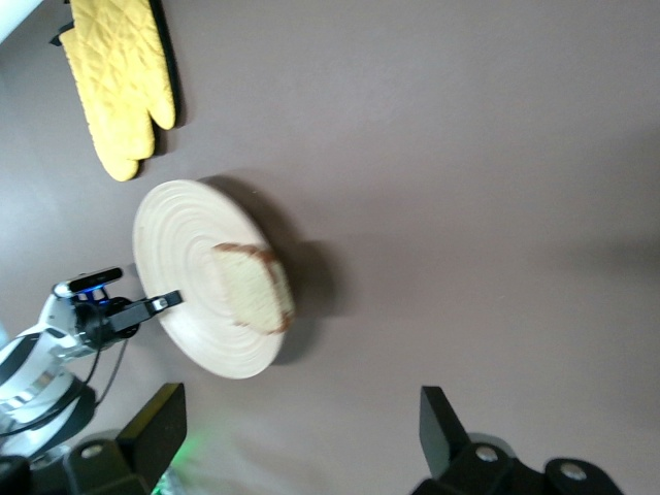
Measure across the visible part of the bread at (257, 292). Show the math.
Real span ≈ 12.7 cm
Endpoints: (242, 244), (270, 333)
Span in the image = √((270 − 242)² + (333 − 244)²) = 93 px
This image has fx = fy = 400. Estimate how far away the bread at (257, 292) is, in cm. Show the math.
Distance from the camera = focal length × real span / span in the image = 400 × 12.7 / 93 = 54.6 cm
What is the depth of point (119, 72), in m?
0.531
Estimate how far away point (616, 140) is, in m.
0.302
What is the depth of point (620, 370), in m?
0.358
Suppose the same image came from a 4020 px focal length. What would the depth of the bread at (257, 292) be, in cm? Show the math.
Distance from the camera = focal length × real span / span in the image = 4020 × 12.7 / 93 = 549.0 cm
